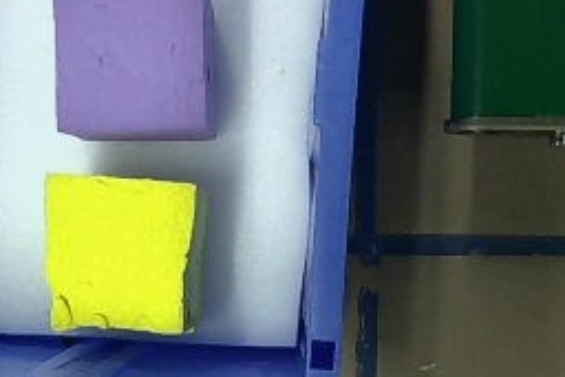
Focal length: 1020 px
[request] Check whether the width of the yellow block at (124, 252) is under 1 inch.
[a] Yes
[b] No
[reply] b
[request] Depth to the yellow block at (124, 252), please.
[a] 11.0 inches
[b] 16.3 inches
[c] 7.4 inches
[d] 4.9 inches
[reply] b
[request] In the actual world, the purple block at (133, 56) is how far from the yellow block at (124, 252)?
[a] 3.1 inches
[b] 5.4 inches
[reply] a
